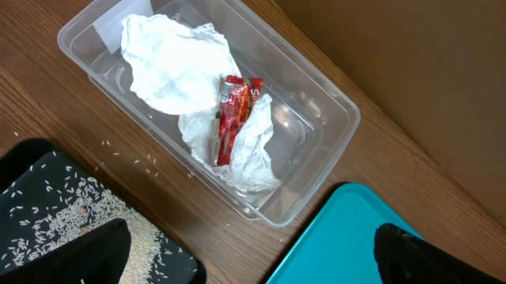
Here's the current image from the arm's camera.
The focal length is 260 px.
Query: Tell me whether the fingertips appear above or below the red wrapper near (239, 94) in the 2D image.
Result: In the 2D image, the fingertips are below the red wrapper near (239, 94).
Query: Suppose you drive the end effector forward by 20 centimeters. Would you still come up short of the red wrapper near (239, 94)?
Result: Yep.
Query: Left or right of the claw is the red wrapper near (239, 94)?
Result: I'm going with left.
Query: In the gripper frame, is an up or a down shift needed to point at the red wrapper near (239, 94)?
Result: Move down.
